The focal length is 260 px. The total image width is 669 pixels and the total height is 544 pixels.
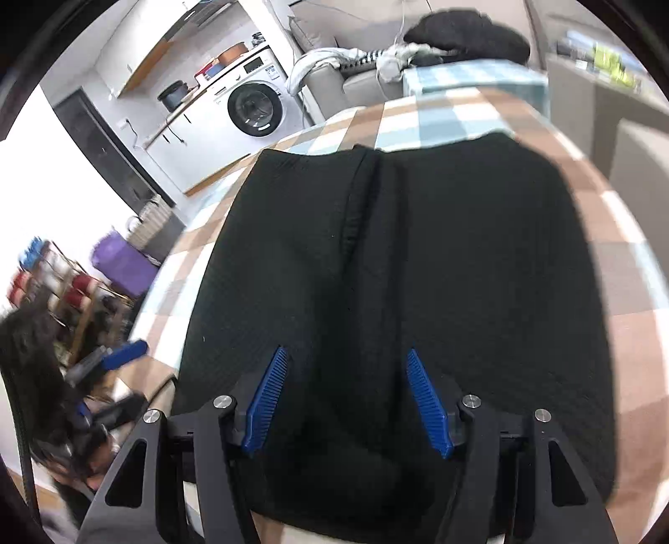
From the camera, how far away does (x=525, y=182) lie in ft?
0.525

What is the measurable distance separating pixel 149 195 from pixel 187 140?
1091 millimetres

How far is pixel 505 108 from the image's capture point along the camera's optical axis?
0.909 ft

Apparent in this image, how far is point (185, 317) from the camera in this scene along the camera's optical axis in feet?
0.912

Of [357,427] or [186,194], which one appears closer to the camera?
[357,427]

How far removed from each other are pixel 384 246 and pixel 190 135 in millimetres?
3097

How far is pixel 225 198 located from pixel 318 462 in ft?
1.591

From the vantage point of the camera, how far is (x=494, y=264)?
0.147 m

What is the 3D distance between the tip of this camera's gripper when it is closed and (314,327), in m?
0.033

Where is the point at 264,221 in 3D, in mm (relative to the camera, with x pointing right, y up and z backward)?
(-70, 58, -215)

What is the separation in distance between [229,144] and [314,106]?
108.7 centimetres

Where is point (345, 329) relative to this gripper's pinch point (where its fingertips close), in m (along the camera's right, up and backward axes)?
(0.000, 0.011, -0.028)

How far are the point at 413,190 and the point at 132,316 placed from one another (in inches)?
49.26

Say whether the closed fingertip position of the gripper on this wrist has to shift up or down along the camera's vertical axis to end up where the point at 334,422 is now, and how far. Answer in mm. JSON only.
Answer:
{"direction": "down", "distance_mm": 36}

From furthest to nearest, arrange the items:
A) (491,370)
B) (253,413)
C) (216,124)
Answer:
(216,124) > (491,370) > (253,413)

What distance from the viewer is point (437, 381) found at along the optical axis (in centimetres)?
8.3

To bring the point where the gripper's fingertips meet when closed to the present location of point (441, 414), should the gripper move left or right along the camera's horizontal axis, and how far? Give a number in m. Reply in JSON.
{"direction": "right", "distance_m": 0.029}

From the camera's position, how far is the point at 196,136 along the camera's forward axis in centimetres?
212.5

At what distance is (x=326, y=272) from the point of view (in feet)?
0.582

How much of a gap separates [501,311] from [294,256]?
14.7 centimetres

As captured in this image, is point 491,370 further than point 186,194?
No

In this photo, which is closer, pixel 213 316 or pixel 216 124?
pixel 213 316

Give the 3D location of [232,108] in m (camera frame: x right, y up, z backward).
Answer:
(-0.999, 1.607, -1.724)

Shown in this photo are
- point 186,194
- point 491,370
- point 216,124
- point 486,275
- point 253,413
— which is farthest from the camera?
point 186,194

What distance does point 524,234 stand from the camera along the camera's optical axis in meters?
0.144

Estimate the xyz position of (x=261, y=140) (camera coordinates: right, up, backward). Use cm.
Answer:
(-78.7, 139.7, -206.5)

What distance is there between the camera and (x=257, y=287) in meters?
0.179
